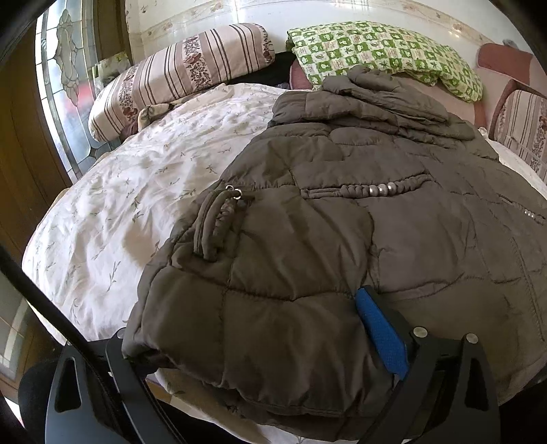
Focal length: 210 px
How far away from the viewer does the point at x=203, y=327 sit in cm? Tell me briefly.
Around 7 cm.

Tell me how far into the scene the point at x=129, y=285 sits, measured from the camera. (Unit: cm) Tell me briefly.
The point at x=129, y=285 sits about 11 cm away.

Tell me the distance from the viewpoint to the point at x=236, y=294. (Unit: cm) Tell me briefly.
The depth is 9 cm.

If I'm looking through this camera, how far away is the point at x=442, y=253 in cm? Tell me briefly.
10 cm, roughly.

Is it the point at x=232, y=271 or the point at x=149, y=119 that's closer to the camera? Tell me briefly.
The point at x=232, y=271, it seems.

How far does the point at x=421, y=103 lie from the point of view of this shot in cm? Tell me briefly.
26 cm from the camera.

